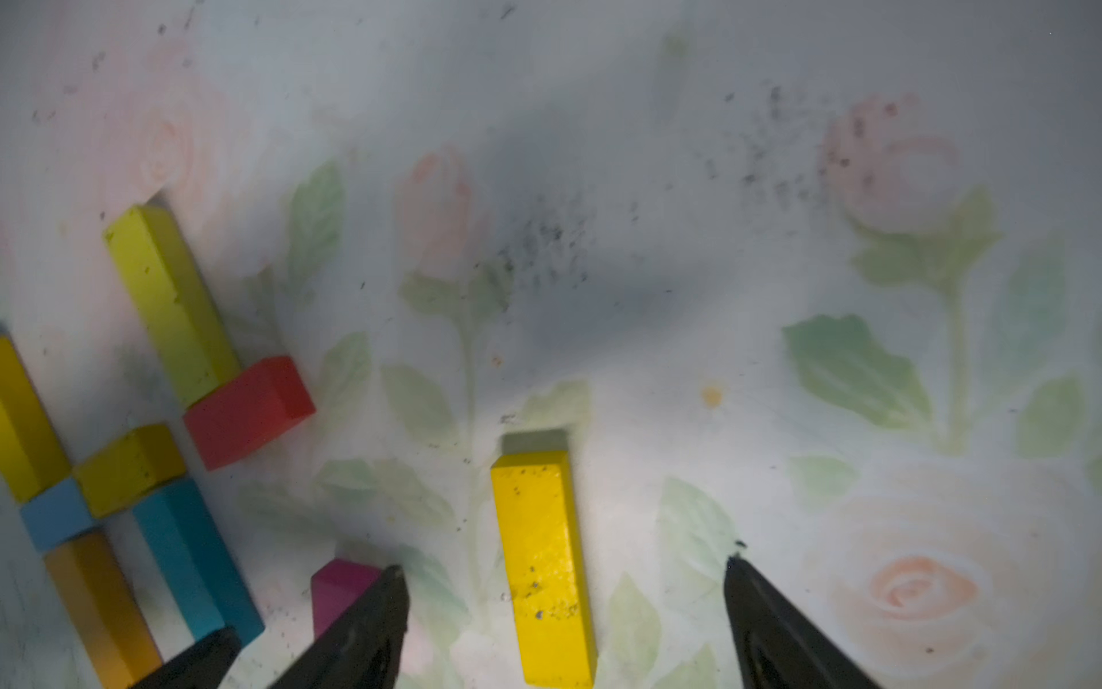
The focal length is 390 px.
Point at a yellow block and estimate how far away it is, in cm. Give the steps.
Pixel: (534, 491)
Opposite edges: (507, 576), (583, 566)
Size in pixels = √((583 - 507)² + (576 - 566)²) = 77 px
Actual size ≈ 3.1 cm
Depth = focal length · actual size / size in pixels = 390 · 3.1 / 77 = 15.7 cm
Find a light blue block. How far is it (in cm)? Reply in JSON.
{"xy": [178, 527], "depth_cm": 20.1}
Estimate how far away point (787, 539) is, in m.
0.144
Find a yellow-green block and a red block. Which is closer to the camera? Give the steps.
Yellow-green block: at (139, 463), depth ≈ 20.3 cm
Red block: at (262, 403), depth ≈ 17.7 cm
Depths: 17.7 < 20.3
Answer: red block
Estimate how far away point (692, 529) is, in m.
0.152
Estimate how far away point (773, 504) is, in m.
0.144
